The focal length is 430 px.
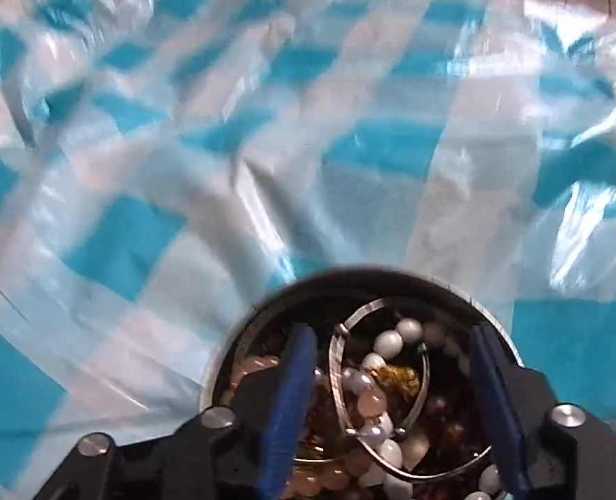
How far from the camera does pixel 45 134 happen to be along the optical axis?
33.8 centimetres

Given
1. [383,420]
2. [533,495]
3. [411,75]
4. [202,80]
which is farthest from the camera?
[202,80]

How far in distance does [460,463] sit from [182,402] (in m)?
0.110

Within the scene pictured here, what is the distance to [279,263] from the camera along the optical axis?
0.663 feet

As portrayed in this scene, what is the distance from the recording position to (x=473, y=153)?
0.215 metres

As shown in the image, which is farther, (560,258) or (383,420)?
(560,258)

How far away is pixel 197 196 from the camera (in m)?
0.228

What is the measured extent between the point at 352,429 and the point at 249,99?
10.75 inches

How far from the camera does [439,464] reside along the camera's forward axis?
117 mm

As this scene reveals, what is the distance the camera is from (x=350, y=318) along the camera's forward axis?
0.474 ft

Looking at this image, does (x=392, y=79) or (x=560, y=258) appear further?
(x=392, y=79)

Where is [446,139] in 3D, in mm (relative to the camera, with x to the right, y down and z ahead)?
(76, -62, 227)

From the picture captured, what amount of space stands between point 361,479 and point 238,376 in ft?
0.163

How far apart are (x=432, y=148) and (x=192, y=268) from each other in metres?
0.141

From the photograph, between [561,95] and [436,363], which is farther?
[561,95]

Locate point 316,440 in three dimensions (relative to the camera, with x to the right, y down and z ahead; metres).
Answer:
(0.001, 0.058, 0.123)

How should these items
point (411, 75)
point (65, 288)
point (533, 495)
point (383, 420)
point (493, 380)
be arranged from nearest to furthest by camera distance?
point (533, 495), point (493, 380), point (383, 420), point (65, 288), point (411, 75)

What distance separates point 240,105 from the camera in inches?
12.54

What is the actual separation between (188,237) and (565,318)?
0.590 feet

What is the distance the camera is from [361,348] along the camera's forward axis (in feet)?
0.463

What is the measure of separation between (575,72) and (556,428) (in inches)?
12.26

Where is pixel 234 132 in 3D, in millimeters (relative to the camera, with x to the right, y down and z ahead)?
(-51, -78, 280)

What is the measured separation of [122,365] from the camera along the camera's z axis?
17.1cm
